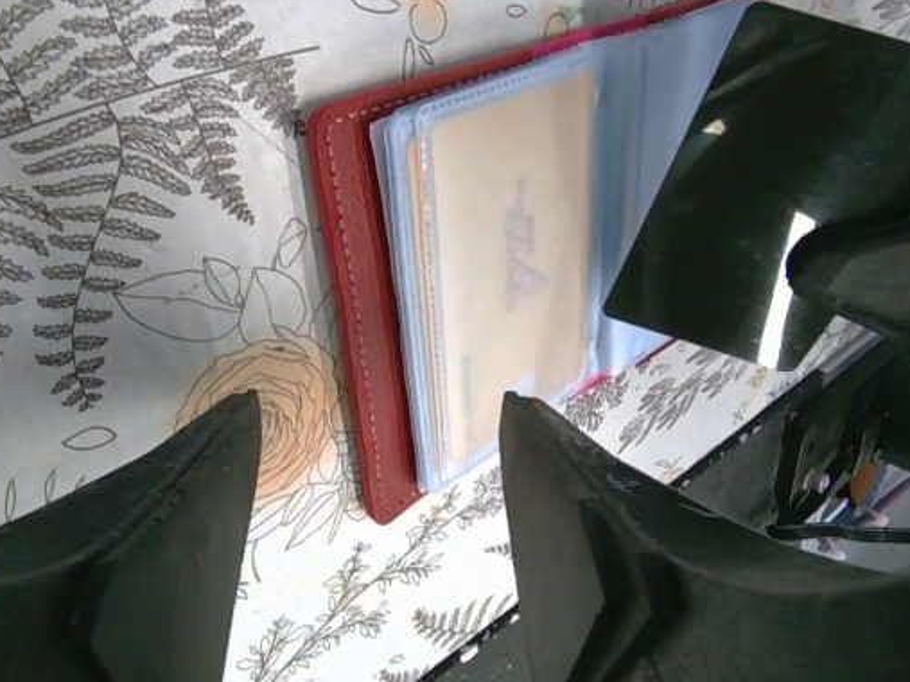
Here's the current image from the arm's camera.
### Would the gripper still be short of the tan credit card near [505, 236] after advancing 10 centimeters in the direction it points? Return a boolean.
False

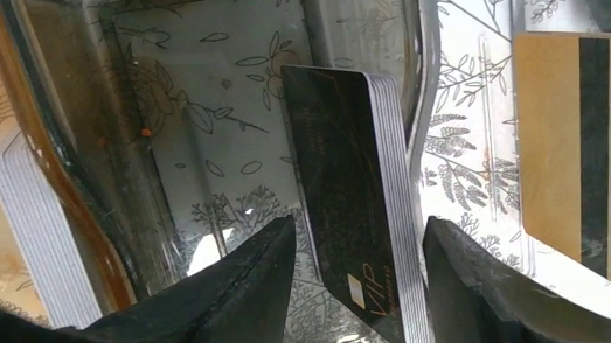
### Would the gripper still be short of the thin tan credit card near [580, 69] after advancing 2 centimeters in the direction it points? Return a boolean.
True

